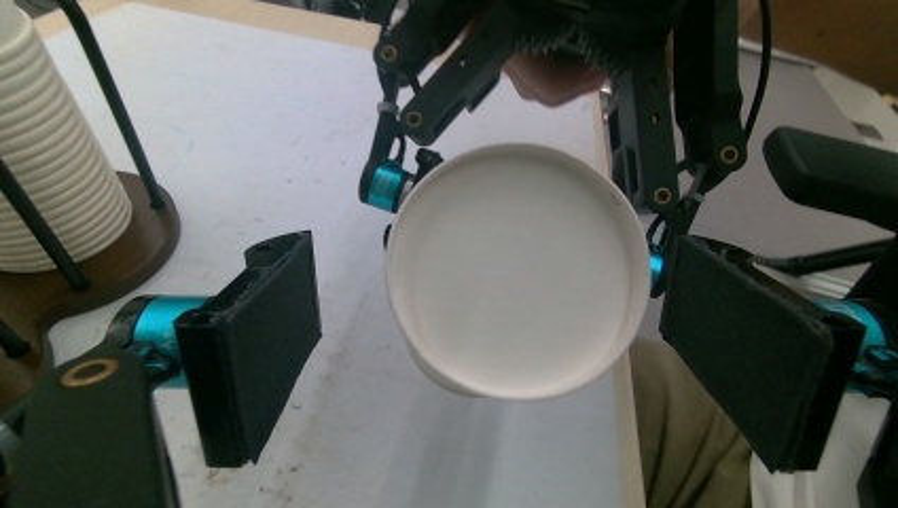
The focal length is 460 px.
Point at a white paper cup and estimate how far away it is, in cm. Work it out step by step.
Pixel: (519, 276)
Edge pixels: (386, 273), (649, 273)
Size in the image = 649 − 386 = 263 px
Actual size ≈ 5.2 cm
Depth = focal length × actual size ÷ size in the image = 460 × 5.2 ÷ 263 = 9.1 cm
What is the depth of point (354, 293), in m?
0.262
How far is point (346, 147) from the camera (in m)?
0.356
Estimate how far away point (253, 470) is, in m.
0.193
